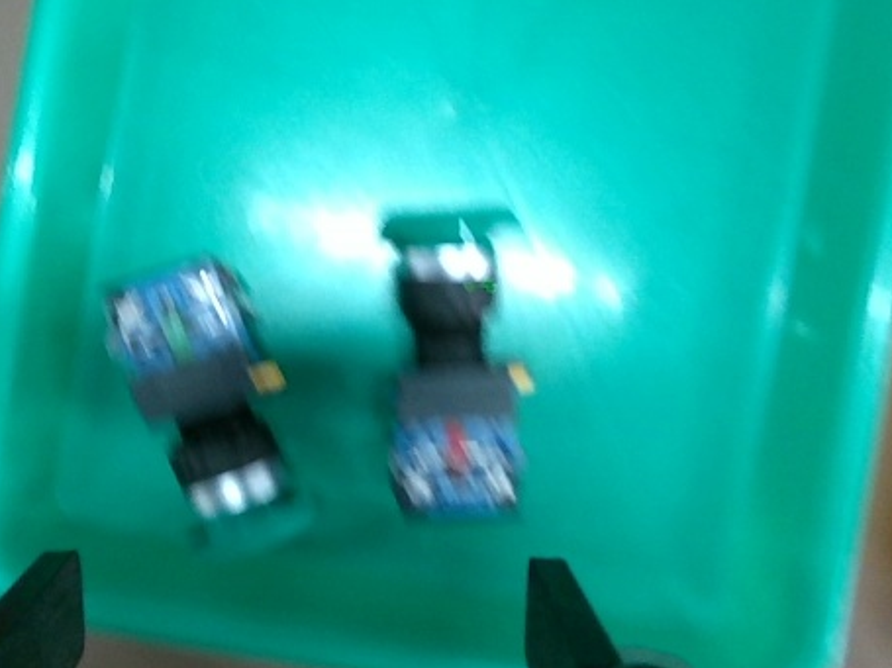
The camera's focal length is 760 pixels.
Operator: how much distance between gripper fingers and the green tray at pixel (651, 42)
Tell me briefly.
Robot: 0.185 meters.
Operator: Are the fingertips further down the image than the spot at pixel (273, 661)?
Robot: No.
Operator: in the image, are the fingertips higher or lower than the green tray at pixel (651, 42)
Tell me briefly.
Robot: In the image, the fingertips appear lower than the green tray at pixel (651, 42).
